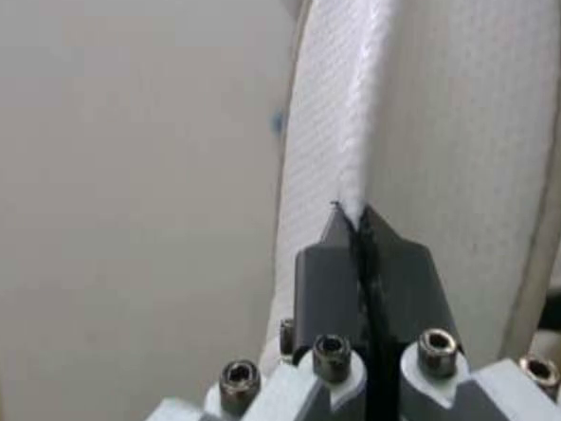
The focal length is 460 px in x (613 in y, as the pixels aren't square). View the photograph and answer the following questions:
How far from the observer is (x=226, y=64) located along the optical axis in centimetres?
187.8

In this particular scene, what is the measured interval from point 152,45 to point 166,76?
90mm

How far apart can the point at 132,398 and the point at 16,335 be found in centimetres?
33.3

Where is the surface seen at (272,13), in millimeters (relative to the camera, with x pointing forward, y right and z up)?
(2102, -33, 662)

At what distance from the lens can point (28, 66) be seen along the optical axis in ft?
4.619

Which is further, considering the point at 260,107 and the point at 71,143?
the point at 260,107

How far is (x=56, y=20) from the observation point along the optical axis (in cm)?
148.3

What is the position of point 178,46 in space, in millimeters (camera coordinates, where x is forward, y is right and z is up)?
(1747, -372, 452)

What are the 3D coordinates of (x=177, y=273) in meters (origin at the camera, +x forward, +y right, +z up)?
(1.561, -0.341, -0.158)

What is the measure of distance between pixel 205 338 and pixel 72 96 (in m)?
0.707

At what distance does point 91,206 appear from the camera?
1440 mm

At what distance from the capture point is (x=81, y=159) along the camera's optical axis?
4.750 ft

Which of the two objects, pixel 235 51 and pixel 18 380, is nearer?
pixel 18 380

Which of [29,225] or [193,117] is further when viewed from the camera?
[193,117]

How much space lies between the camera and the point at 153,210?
1.555 meters

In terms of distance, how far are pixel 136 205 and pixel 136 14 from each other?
51.7cm

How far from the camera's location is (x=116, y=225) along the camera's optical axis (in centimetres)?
147.2

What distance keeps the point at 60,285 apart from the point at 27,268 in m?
0.087

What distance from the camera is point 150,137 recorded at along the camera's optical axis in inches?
63.26

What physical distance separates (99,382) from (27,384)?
0.591 feet

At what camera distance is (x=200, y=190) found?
5.511 ft
